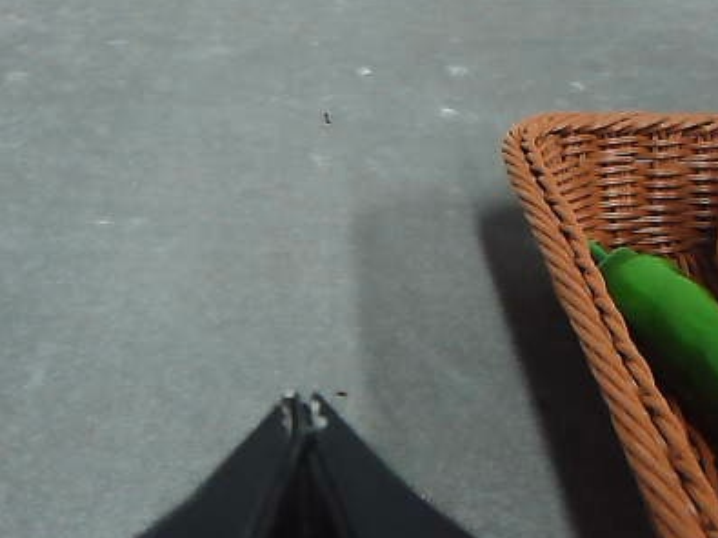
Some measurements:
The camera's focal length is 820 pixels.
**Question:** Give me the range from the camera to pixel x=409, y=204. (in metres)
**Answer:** 0.426 metres

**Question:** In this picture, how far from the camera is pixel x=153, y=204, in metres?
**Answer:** 0.415 metres

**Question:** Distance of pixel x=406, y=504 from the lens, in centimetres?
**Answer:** 9.4 centimetres

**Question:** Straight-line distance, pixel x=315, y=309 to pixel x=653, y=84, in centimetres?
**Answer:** 33.9 centimetres

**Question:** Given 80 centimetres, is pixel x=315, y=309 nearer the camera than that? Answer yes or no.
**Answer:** Yes

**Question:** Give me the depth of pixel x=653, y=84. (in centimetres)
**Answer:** 57.0 centimetres

